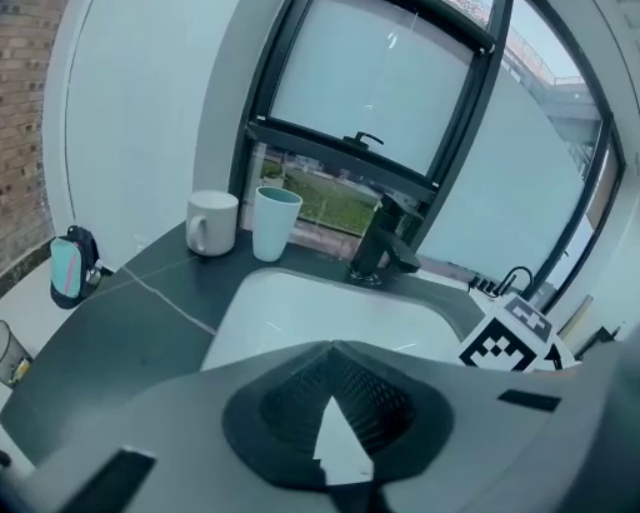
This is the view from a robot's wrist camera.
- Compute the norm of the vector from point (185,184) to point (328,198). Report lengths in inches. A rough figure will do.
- Looks like 34 in.
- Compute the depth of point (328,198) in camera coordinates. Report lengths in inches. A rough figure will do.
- Somewhere near 50 in.
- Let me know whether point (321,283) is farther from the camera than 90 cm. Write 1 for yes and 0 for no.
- 0
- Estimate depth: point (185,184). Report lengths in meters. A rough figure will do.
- Looks like 0.71 m.
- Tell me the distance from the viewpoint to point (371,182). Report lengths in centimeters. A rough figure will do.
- Close to 119 cm.
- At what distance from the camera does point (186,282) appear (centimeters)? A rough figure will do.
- Maybe 34 cm.
